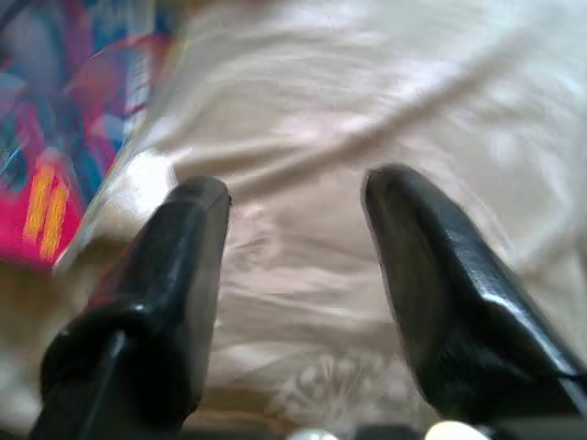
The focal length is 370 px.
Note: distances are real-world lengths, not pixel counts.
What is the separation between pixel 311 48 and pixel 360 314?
17.0cm

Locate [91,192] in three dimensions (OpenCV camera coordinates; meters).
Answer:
(-0.096, -0.011, 0.172)

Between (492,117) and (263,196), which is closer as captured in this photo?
(263,196)

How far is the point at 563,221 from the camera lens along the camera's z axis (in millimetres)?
250

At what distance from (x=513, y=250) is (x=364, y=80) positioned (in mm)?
147

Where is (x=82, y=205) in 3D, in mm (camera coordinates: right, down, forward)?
(-99, -5, 170)

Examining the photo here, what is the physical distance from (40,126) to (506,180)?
0.278m

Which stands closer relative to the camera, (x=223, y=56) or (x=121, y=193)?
(x=121, y=193)

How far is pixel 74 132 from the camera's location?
0.596 feet

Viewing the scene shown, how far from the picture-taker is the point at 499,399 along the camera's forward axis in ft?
0.211

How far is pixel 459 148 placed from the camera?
0.811ft

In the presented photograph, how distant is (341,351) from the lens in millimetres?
204

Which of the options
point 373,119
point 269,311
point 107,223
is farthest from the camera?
point 373,119

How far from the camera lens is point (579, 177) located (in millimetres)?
262

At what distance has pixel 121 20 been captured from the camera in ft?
0.659

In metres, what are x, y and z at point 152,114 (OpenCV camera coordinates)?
(-0.076, -0.055, 0.198)

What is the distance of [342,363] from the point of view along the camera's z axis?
0.203m

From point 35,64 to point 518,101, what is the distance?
307mm

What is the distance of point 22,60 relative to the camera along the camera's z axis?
0.604 ft

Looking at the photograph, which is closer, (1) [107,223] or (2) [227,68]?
(1) [107,223]

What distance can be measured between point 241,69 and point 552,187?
0.225 meters

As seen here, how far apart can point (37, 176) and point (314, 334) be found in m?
0.158

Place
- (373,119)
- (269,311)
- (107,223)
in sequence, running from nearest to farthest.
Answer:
(107,223)
(269,311)
(373,119)
